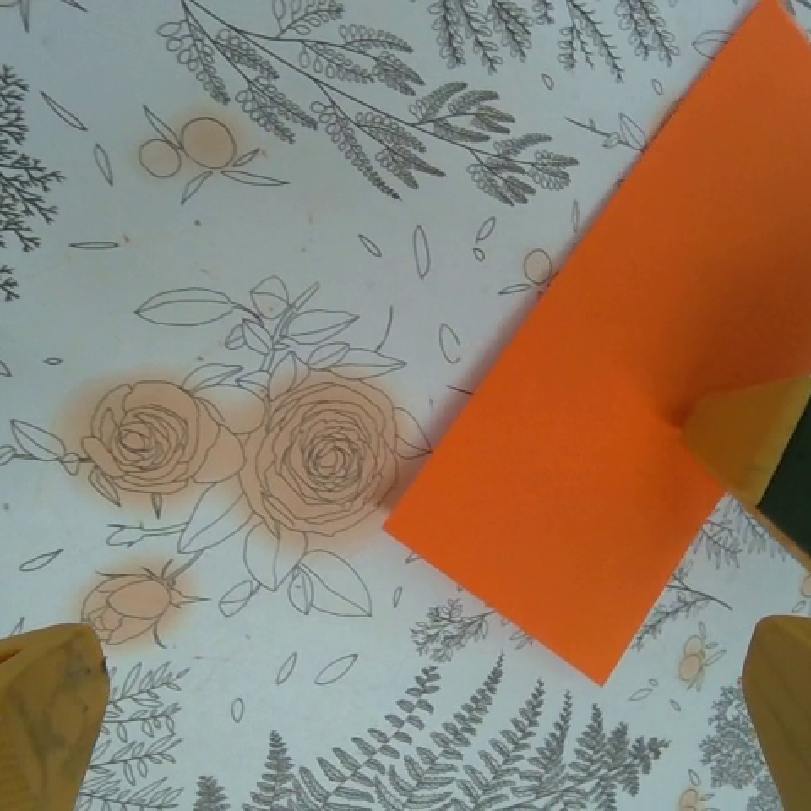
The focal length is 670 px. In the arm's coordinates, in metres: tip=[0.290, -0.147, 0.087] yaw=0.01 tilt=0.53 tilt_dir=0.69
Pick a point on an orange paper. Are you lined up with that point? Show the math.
Orange paper: pixel (767, 203)
Spot straight below the gripper: (290, 514)
Gap right in the picture ≈ 0.155 m
Gap up in the picture ≈ 0.081 m
Picture right, in the arm's axes = (cos(yaw), sin(yaw)) = (cos(0.01), sin(0.01)) = (1.000, 0.010)
Picture up, in the arm's axes = (-sin(yaw), cos(yaw)) = (-0.010, 1.000)
Move = gap right × picture right + gap up × picture up = 0.155 × (1.000, 0.010) + 0.081 × (-0.010, 1.000) = (0.154, 0.083) m
Target = tip + move = (0.290, -0.147) + (0.154, 0.083) = (0.444, -0.064) m
Distance to move = √(0.154² + 0.083²) = 0.175 m
Lined up (within 0.02 m)? 0.175 ≥ 0.02, so no
